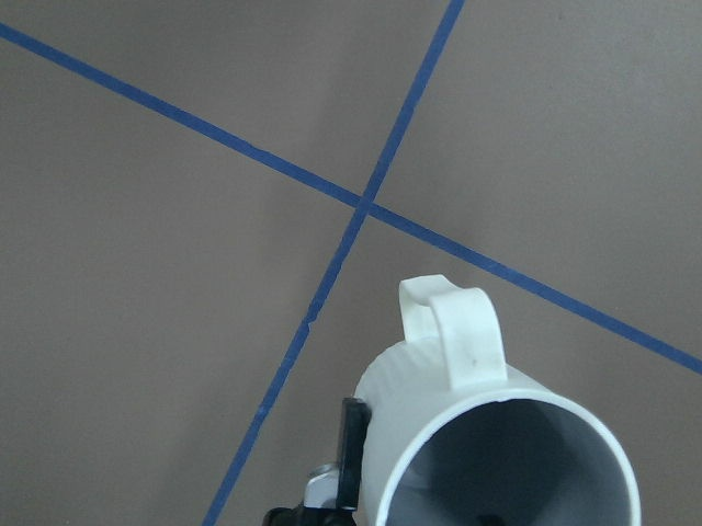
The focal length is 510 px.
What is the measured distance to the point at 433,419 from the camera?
16.0 cm

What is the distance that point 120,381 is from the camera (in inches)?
16.36

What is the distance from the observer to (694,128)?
377 mm

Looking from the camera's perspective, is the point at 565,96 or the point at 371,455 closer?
the point at 371,455

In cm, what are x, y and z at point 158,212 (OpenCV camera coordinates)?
(-15.2, -4.3, 40.2)

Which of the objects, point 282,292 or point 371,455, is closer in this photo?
point 371,455

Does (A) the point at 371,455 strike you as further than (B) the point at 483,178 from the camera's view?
No

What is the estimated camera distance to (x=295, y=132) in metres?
0.391

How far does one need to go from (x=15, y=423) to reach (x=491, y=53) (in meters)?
0.483

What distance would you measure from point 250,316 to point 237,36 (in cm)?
21.5

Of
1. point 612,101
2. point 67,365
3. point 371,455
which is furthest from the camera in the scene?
point 67,365

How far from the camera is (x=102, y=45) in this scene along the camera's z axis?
39.2cm

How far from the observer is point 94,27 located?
1.283 feet

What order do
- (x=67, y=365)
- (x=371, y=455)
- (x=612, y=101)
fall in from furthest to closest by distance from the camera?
(x=67, y=365) > (x=612, y=101) > (x=371, y=455)

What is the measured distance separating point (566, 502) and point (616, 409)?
23.8 centimetres

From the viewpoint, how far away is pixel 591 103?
0.379 metres

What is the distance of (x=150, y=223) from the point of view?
1.321ft

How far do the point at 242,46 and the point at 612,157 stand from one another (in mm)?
291

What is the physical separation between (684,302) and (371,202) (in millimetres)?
252

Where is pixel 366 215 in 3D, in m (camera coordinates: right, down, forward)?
(0.012, -0.039, 0.395)

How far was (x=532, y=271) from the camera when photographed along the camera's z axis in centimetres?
39.2

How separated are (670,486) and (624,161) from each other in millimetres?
259

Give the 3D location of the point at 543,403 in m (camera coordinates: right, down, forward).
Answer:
(0.077, 0.055, 0.204)
